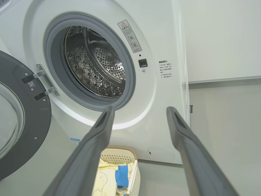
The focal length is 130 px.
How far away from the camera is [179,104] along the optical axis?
1.169 feet

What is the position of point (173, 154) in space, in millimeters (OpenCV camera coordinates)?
(157, 205, 485)

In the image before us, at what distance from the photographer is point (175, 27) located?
265mm

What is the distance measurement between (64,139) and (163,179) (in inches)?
25.67

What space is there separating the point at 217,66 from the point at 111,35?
0.756m

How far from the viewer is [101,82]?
0.742 metres

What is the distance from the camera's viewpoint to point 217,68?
0.813 metres

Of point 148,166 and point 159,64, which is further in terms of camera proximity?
point 148,166

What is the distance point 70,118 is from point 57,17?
1.205 feet

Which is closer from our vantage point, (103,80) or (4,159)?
(4,159)

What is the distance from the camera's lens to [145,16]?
0.266 meters

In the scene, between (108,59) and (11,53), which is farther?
(108,59)

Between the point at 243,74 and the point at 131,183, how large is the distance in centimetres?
89.1

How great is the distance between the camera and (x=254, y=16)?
24.65 inches

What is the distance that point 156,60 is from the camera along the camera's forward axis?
12.17 inches

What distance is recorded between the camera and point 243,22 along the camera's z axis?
0.654 meters

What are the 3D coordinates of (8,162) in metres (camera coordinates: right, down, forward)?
(-0.400, 0.210, 0.434)

